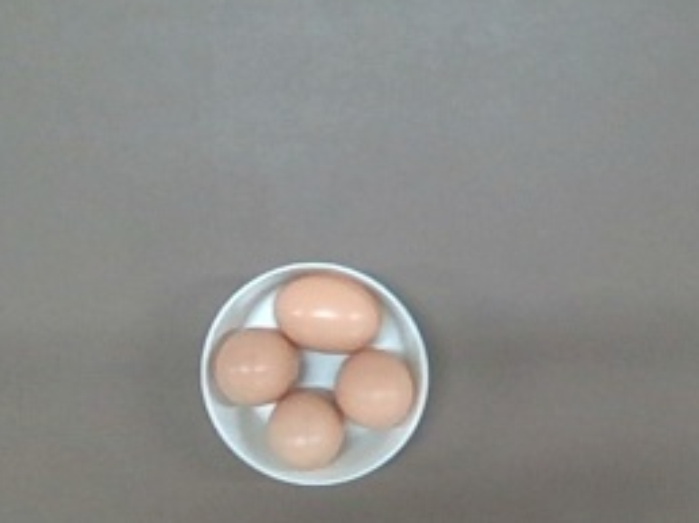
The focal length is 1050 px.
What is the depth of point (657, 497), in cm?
60.9
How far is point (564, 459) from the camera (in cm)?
60.6
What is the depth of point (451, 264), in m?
0.584
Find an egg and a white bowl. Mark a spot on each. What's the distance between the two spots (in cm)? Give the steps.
Egg: pixel (323, 312), depth ≈ 54.9 cm
White bowl: pixel (239, 424), depth ≈ 56.9 cm
Difference in the image plane ≈ 7.5 cm
Depth difference = 56.9 - 54.9 = 2.0 cm
Total distance = √(difference in the image plane² + depth difference²) = √(7.5² + 2.0²) = 7.8 cm
